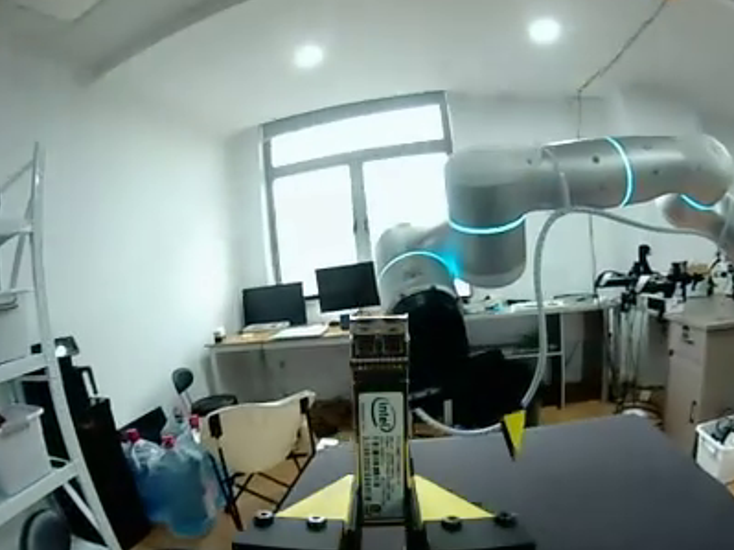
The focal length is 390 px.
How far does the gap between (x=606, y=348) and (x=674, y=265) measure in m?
0.900

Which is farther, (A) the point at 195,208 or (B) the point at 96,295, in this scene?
(A) the point at 195,208

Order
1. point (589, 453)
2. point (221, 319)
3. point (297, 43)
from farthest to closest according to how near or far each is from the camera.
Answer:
point (221, 319), point (297, 43), point (589, 453)

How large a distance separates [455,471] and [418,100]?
315.2cm

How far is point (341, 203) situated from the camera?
3388 mm

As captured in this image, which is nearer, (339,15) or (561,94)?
(339,15)

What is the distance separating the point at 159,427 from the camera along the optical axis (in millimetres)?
2064

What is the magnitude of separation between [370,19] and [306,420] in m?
2.197

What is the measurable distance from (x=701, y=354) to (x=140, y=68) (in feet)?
11.632

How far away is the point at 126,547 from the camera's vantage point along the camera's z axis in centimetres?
120.5

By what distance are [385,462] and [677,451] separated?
67.2cm

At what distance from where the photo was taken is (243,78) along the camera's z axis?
2.431 meters

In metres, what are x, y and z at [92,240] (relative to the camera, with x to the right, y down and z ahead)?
(-1.634, -0.275, 1.897)

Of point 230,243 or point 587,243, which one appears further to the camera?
point 230,243

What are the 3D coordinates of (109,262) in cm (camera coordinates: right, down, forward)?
(-158.6, -14.0, 201.5)

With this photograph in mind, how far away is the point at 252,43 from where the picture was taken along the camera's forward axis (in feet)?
6.600

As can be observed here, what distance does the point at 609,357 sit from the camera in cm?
234.0

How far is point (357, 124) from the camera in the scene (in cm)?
329.3

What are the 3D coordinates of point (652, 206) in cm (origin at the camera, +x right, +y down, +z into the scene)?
(229.3, -65.5, 250.8)

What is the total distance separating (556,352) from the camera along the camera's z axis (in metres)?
2.471

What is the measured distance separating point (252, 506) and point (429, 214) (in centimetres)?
253.9

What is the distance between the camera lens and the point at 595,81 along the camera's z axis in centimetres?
253.3

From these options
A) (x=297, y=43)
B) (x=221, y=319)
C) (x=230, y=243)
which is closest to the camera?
(x=297, y=43)
